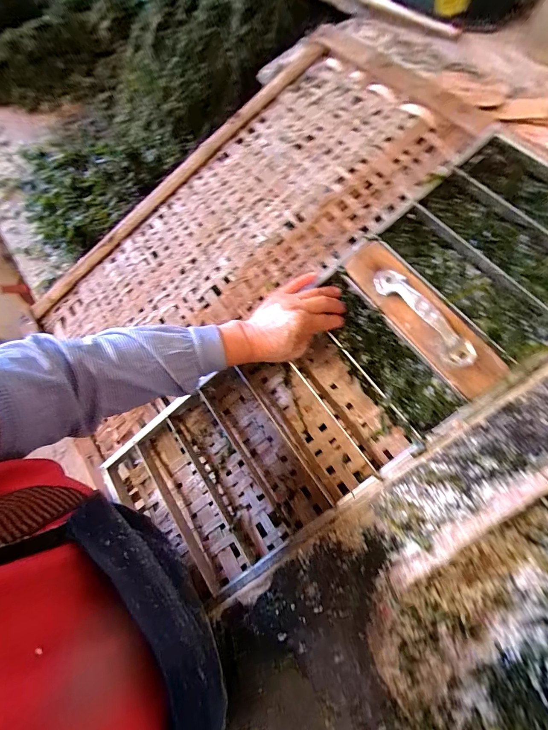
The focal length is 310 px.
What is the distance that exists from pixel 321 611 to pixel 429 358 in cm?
30.2

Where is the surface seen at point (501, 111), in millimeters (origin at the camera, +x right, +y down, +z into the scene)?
(328, -366, 452)

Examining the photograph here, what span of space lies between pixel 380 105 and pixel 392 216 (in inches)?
8.89

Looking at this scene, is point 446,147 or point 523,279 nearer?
point 523,279

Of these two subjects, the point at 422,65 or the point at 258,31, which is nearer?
the point at 422,65

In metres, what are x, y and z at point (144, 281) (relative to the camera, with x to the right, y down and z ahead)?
(-0.224, -0.144, 0.541)

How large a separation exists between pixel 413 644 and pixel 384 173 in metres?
0.564

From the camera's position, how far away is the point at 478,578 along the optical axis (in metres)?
0.300

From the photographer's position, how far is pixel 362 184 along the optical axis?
1.496 ft

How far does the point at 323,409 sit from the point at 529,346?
23.7 cm

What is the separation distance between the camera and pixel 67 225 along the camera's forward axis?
672 mm

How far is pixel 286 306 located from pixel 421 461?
0.227 metres

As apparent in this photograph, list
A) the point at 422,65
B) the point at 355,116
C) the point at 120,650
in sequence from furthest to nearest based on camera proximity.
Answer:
the point at 422,65 > the point at 355,116 > the point at 120,650

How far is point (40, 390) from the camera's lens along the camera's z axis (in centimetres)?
25.7

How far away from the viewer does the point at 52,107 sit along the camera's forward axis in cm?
92.1

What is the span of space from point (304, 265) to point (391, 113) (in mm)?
276

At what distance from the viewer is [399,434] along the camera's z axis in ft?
1.240

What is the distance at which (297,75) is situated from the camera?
0.563 meters

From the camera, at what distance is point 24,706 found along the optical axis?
144 millimetres

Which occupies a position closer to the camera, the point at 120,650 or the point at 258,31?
the point at 120,650

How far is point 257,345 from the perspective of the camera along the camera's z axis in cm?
37.6

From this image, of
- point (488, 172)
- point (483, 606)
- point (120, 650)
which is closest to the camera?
point (120, 650)

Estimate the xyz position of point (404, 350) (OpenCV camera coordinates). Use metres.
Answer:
(0.161, -0.018, 0.385)
